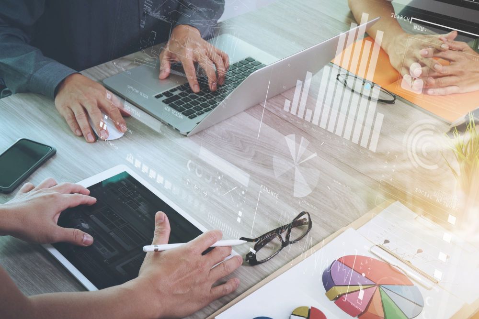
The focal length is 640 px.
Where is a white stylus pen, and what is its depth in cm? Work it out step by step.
Position in the image: (178, 245)
Opposite edges: (143, 248), (246, 242)
Apparent size = √((246 - 143)² + (248 - 242)²) = 103 px
Physical size ≈ 16.3 cm
Depth = focal length × physical size / apparent size = 640 × 16.3 / 103 = 101.3 cm
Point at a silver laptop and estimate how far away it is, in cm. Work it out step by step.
Position in the image: (229, 96)
Opposite edges: (130, 102), (377, 19)
Apparent size = √((377 - 130)² + (102 - 19)²) = 261 px
Physical size ≈ 50.5 cm
Depth = focal length × physical size / apparent size = 640 × 50.5 / 261 = 123.8 cm
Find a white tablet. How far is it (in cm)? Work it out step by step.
Position in the image: (118, 228)
Opposite edges: (65, 267), (164, 195)
Apparent size = √((164 - 65)² + (267 - 195)²) = 122 px
Physical size ≈ 20.2 cm
Depth = focal length × physical size / apparent size = 640 × 20.2 / 122 = 106.0 cm
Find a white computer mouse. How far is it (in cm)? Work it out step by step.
Position in the image: (107, 127)
Opposite edges: (88, 117), (120, 137)
Apparent size = √((120 - 88)² + (137 - 117)²) = 38 px
Physical size ≈ 7.1 cm
Depth = focal length × physical size / apparent size = 640 × 7.1 / 38 = 119.6 cm
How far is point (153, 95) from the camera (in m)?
1.262
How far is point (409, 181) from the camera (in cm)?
108.4
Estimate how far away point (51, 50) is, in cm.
149.3
